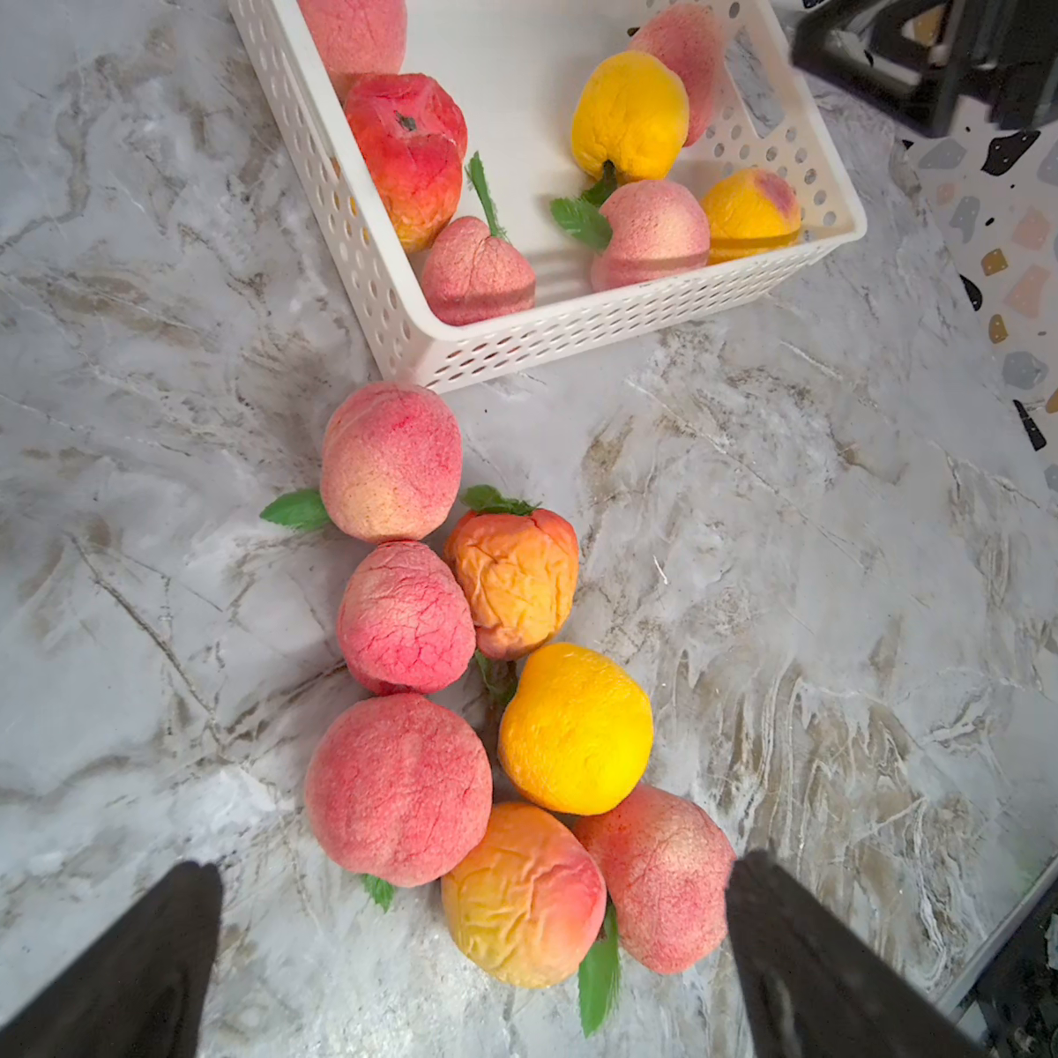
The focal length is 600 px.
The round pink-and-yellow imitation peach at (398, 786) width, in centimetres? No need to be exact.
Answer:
around 7 centimetres
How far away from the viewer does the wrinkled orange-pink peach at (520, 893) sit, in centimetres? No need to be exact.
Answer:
around 23 centimetres
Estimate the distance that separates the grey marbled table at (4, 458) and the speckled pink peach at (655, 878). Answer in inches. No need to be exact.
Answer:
around 12 inches
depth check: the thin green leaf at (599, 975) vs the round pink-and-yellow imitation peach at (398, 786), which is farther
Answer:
the thin green leaf
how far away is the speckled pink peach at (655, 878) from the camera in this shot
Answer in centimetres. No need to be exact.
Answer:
around 24 centimetres
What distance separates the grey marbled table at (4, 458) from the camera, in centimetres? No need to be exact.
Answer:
around 24 centimetres
